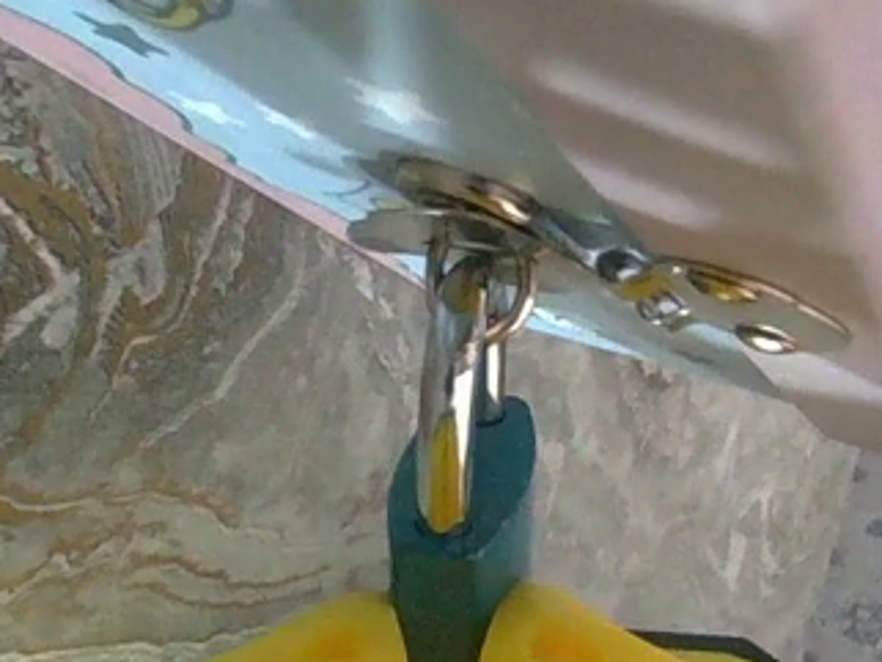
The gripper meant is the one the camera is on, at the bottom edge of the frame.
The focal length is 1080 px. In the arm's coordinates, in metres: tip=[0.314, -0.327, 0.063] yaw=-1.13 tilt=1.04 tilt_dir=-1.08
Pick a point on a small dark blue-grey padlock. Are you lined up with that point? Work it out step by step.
Small dark blue-grey padlock: pixel (460, 487)
Spot straight below the gripper: (67, 496)
Gap right in the picture ≈ 0.002 m
Gap up in the picture ≈ 0.018 m
Picture right, in the arm's axes = (cos(yaw), sin(yaw)) = (cos(-1.13), sin(-1.13)) = (0.427, -0.904)
Picture up, in the arm's axes = (-sin(yaw), cos(yaw)) = (0.904, 0.427)
Move = gap right × picture right + gap up × picture up = 0.002 × (0.427, -0.904) + 0.018 × (0.904, 0.427) = (0.017, 0.006) m
Goal = tip + move = (0.314, -0.327) + (0.017, 0.006) = (0.331, -0.321) m
Length of the move = √(0.017² + 0.006²) = 0.018 m
Lined up (within 0.02 m)? 0.018 < 0.02, so yes
